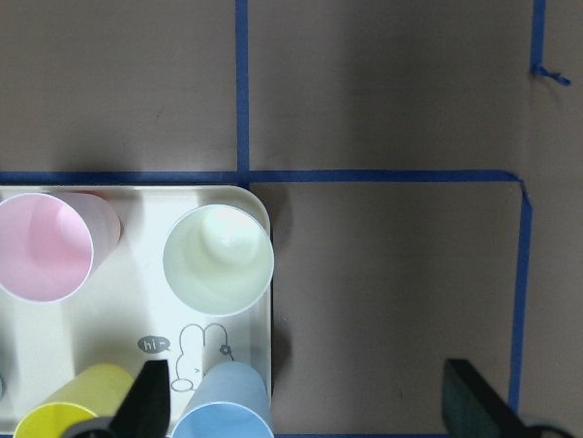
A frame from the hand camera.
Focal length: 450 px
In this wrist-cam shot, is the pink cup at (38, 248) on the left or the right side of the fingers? left
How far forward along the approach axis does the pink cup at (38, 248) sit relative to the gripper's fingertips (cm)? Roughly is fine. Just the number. 19
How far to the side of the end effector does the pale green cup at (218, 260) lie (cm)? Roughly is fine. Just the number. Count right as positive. -6
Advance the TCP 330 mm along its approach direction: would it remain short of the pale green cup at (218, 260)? No
